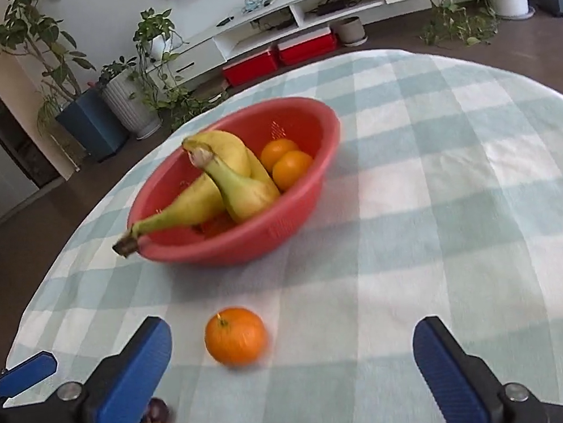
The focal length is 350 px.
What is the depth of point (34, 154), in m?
2.562
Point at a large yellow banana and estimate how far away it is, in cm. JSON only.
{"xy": [199, 202], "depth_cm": 22.4}
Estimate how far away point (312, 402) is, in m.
0.171
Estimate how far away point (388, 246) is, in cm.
22.2
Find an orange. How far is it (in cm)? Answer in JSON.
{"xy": [237, 338], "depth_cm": 19.2}
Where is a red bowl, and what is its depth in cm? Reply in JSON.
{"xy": [303, 120], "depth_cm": 29.8}
